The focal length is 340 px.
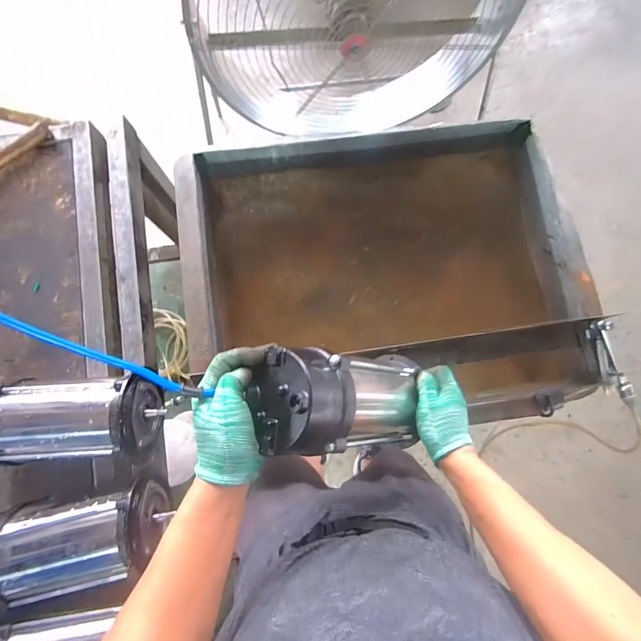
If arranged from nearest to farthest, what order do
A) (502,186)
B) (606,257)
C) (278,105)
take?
(502,186)
(278,105)
(606,257)

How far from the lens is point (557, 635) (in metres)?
0.326

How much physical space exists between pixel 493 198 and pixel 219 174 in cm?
59.4

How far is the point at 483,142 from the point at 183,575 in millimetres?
864

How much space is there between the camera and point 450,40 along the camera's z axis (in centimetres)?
90.4

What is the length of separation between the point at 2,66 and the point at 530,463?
9.185 feet

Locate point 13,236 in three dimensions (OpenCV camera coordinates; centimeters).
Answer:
(-57.1, -15.5, 63.8)

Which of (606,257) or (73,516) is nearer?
(73,516)

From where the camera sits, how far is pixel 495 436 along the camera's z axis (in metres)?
1.374

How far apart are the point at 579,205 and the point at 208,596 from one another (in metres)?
2.123

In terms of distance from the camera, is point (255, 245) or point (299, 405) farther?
point (255, 245)

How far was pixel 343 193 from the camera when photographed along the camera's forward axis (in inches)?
30.62

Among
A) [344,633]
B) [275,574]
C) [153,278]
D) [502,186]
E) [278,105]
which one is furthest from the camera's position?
[153,278]

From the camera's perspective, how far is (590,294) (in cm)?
64.7

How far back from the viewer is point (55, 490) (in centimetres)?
56.6

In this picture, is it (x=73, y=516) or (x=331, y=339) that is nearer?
(x=73, y=516)

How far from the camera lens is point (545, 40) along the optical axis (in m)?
1.532

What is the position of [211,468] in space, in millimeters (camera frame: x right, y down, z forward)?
(-107, 146, 338)

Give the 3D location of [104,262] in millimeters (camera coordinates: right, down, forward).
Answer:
(-405, -108, 643)

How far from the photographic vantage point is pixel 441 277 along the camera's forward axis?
81.8cm

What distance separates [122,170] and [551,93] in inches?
75.37

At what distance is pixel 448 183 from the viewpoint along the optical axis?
76.3 centimetres

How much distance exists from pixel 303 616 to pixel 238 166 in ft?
2.439
